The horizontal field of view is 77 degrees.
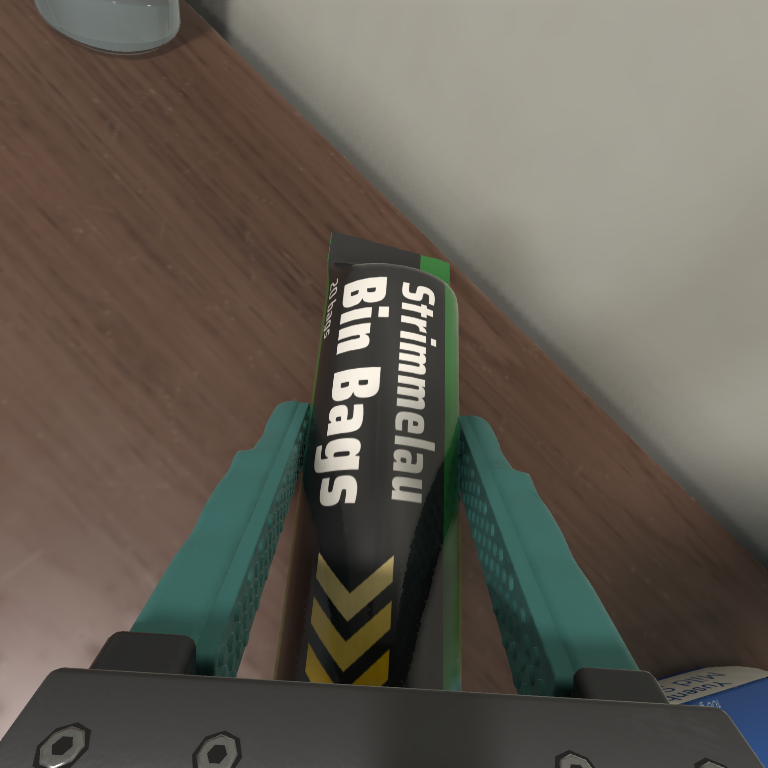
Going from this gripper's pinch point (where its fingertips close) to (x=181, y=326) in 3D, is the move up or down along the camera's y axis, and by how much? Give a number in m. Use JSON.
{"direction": "up", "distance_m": 0.041}

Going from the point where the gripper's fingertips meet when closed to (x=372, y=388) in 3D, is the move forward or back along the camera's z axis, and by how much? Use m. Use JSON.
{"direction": "back", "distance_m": 0.028}

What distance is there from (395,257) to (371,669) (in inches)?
5.79

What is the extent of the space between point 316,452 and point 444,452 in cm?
3.7

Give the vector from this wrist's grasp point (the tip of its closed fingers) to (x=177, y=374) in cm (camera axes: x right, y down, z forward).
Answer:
(-8.6, -2.0, 3.3)

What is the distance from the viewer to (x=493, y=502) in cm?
11.5

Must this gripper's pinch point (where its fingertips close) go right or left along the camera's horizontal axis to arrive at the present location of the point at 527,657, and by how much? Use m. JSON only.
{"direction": "right", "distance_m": 0.026}

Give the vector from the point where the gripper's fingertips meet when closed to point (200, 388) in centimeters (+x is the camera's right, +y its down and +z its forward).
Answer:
(-7.6, -1.4, 3.3)

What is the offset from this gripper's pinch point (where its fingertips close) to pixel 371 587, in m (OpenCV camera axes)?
(-0.002, 0.033, -0.052)

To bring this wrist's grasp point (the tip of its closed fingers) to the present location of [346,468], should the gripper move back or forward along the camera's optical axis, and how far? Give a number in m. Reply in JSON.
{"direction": "back", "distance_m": 0.037}

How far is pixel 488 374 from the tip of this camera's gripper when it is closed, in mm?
99

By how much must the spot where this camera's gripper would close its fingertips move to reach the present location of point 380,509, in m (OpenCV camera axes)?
(0.000, 0.016, -0.043)

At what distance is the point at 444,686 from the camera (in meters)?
0.11

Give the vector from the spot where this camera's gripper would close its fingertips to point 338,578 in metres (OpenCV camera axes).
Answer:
(-0.010, 0.032, -0.049)

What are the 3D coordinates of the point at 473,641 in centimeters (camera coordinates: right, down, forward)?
(3.6, 10.4, 19.2)

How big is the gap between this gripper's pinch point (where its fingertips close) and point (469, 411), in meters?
0.08

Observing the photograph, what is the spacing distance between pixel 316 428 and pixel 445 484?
0.04 m

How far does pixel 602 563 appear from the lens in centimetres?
22.3

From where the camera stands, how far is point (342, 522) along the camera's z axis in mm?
124

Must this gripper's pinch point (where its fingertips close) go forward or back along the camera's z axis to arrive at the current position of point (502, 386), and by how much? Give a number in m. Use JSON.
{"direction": "forward", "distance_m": 0.079}
